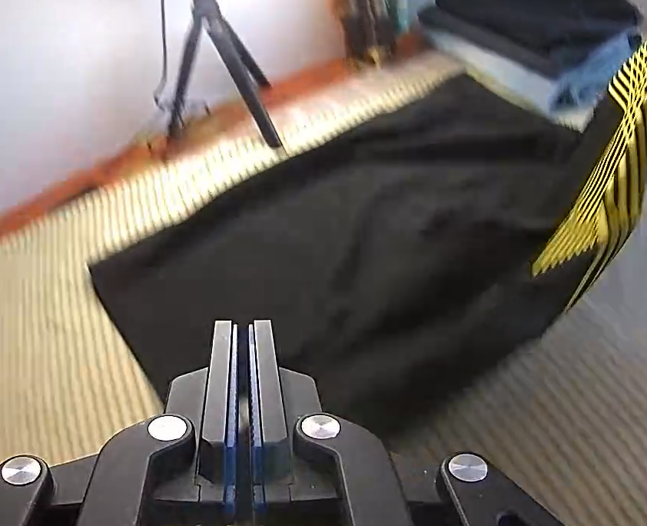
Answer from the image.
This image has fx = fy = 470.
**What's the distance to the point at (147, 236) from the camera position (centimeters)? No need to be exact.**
Its depth is about 41 cm.

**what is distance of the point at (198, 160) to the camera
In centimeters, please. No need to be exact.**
The camera is 50 cm from the point at (198, 160).

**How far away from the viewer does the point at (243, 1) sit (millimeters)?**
I'd estimate 534 mm.

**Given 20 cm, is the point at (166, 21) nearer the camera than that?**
No.

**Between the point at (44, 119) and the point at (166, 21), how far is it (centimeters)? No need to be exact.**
I'd say 20 cm.

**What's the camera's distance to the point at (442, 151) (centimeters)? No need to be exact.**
It's about 44 cm away.

